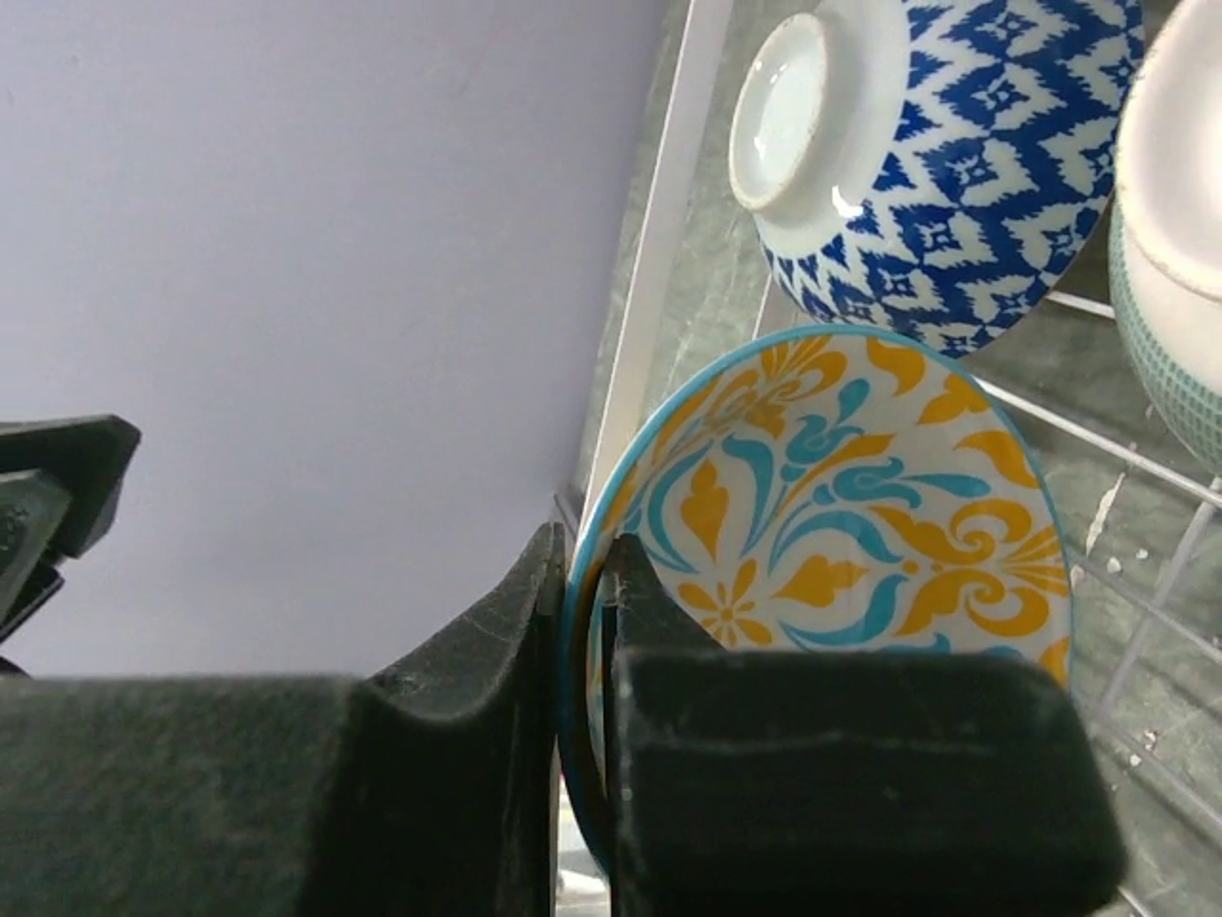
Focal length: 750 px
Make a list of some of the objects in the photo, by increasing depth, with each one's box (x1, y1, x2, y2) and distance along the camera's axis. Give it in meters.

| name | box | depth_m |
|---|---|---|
| white and green bowl | [1109, 0, 1222, 474] | 0.093 |
| blue and white bowl | [729, 0, 1144, 357] | 0.166 |
| metal wire dish rack | [579, 0, 1222, 917] | 0.198 |

